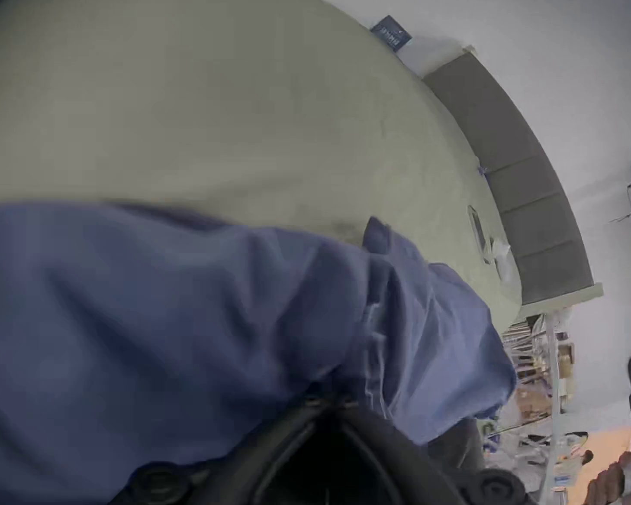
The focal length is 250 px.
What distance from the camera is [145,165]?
10.2 cm

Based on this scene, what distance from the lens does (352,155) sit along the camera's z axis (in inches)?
8.85

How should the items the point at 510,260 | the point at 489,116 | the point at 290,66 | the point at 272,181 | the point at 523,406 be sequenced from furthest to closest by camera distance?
the point at 523,406 > the point at 489,116 > the point at 510,260 > the point at 290,66 > the point at 272,181

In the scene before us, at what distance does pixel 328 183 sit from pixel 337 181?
0.042ft

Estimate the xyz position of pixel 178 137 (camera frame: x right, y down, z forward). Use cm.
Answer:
(-7.7, -6.6, 11.6)

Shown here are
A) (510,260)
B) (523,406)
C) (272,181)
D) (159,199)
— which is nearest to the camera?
(159,199)

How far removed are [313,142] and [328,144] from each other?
0.019 m

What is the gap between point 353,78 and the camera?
0.312 metres

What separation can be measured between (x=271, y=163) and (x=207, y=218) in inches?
2.49

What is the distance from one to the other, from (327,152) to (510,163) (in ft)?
2.838

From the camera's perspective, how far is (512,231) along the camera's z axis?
0.662 m

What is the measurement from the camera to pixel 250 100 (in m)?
0.160

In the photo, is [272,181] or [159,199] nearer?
[159,199]

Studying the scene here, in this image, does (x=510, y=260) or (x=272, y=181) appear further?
(x=510, y=260)

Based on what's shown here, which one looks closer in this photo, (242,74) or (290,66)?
(242,74)

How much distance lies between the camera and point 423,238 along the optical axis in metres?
0.274

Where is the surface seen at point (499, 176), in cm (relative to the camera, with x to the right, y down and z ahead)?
(65.0, -29.6, 69.7)

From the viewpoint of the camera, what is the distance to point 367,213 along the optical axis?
8.29 inches

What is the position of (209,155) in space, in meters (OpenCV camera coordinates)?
(-0.061, -0.056, 0.127)

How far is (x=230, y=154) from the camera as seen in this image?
137mm

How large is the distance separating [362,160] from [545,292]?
812mm

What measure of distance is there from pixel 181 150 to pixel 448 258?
336 mm

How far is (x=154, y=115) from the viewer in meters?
0.108
